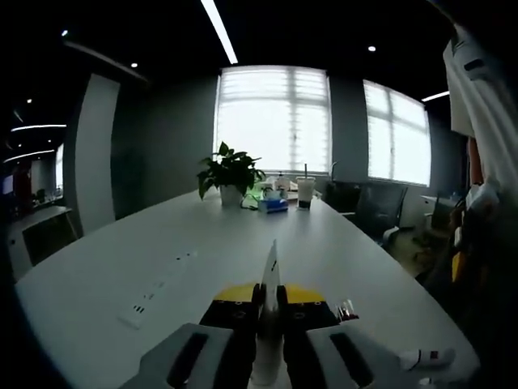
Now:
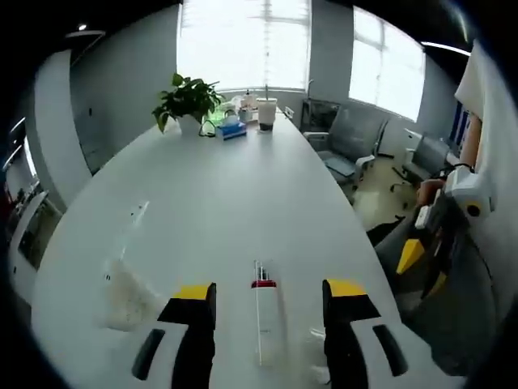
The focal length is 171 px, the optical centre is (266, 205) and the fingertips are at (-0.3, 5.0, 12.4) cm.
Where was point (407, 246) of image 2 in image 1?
[454, 260]
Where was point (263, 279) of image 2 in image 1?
[344, 314]
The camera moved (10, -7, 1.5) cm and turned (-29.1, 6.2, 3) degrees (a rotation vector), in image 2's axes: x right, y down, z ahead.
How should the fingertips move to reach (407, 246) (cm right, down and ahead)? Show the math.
Match in image 1: (454, 260)
Lens distortion: too large to triangulate
Depth ≈ 16.3 cm
Right of the camera ≈ 18.4 cm
Down from the camera ≈ 5.5 cm
Offset = (right, down, depth) - fingertips = (18.4, 5.5, 16.3) - (-0.3, 5.0, 12.4) = (18.7, 0.5, 3.9) cm
Between the fingers? no
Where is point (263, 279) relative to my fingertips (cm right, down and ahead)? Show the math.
Match in image 1: (344, 314)
Lens distortion: too large to triangulate
Depth ≈ 23.6 cm
Right of the camera ≈ -0.5 cm
Down from the camera ≈ 10.9 cm
Offset = (right, down, depth) - fingertips = (-0.5, 10.9, 23.6) - (-0.3, 5.0, 12.4) = (-0.2, 5.9, 11.2) cm
Between the fingers? no
